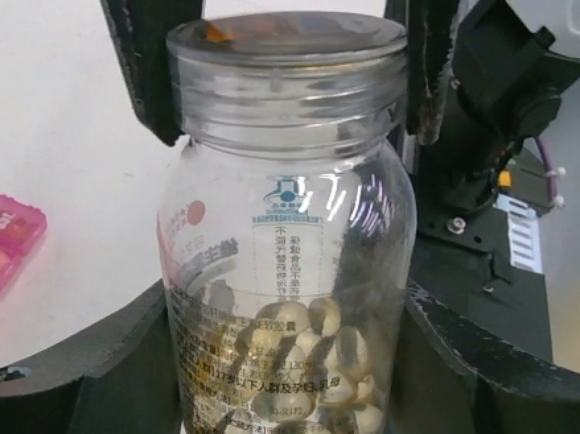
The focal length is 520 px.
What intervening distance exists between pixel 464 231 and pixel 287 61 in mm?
370

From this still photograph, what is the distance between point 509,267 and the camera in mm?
409

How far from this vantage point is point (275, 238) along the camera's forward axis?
85 mm

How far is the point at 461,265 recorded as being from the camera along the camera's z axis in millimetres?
399

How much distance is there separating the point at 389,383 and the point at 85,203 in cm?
29.3

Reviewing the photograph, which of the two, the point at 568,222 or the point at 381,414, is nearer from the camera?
the point at 381,414

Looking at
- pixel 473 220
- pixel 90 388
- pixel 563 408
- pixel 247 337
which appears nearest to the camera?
pixel 563 408

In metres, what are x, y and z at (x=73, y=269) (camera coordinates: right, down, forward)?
(-0.138, 0.034, 0.330)

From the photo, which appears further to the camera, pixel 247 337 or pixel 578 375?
pixel 247 337

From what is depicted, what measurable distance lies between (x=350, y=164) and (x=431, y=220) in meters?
0.34

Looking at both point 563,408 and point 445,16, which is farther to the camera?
point 445,16

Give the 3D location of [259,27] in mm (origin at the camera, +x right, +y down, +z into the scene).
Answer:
(-5, -33, 89)

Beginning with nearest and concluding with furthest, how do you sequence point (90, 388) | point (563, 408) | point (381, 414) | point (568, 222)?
point (563, 408), point (90, 388), point (381, 414), point (568, 222)

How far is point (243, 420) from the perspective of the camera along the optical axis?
0.332ft

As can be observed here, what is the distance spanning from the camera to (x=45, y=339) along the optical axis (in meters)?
0.30

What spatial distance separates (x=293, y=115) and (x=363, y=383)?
0.187 feet

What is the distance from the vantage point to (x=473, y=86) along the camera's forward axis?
1.177 ft

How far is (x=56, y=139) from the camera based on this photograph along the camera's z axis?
37.8 cm

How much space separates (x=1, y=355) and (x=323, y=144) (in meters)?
0.29

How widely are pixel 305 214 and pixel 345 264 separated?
1.2 centimetres

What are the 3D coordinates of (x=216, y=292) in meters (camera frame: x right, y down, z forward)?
(-0.013, 0.013, 0.092)

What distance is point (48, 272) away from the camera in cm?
32.5

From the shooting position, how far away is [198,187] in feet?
0.29
